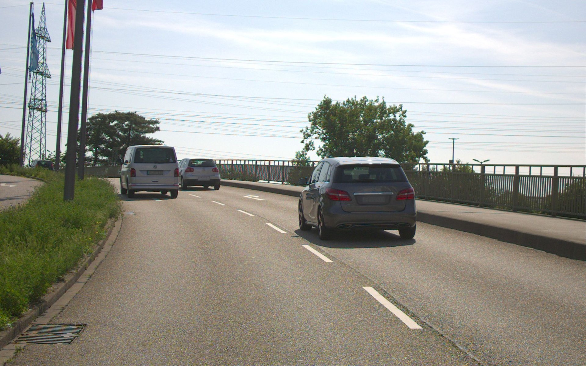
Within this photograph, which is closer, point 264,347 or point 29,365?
point 29,365

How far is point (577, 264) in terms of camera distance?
1513 centimetres

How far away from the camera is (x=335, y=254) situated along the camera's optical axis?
16.9m

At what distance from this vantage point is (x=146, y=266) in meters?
15.3

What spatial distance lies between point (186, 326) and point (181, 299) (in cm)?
196

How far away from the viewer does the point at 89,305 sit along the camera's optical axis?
11.3m

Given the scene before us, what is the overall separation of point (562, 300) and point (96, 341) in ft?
16.9

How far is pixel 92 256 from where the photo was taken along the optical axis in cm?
1541

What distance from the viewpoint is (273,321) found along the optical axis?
10088 mm

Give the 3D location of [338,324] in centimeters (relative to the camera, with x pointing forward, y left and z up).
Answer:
(996, -46, -137)

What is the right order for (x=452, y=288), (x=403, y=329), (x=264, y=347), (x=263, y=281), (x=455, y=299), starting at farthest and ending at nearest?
(x=263, y=281) > (x=452, y=288) > (x=455, y=299) > (x=403, y=329) > (x=264, y=347)

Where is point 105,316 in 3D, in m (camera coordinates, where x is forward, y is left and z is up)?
(10.46, 1.85, -1.37)

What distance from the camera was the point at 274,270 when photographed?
577 inches

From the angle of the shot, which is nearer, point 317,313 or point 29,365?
point 29,365

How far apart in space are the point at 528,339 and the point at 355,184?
30.3 ft

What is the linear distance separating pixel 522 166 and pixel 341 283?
601 inches

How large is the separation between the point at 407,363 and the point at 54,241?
7255 millimetres

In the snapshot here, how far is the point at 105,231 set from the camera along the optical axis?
18258 mm

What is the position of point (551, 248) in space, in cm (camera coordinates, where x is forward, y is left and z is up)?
(1673, -416, -111)

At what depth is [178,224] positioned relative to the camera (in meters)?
24.0

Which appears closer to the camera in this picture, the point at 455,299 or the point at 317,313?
the point at 317,313

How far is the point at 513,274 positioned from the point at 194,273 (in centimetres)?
429

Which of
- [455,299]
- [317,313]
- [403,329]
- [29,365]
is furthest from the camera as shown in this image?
[455,299]
